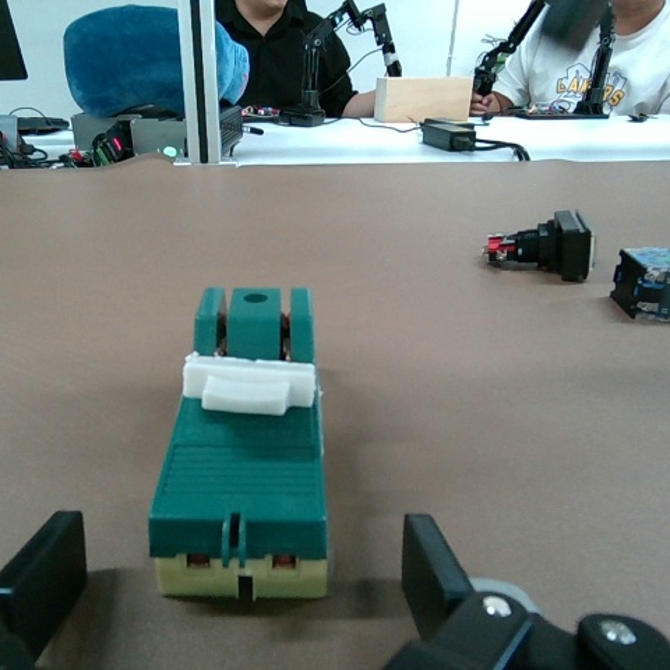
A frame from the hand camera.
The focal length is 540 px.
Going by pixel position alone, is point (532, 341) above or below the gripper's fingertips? above
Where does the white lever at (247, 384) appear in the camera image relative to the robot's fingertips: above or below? above
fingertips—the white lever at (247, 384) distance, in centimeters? 5.2 centimeters
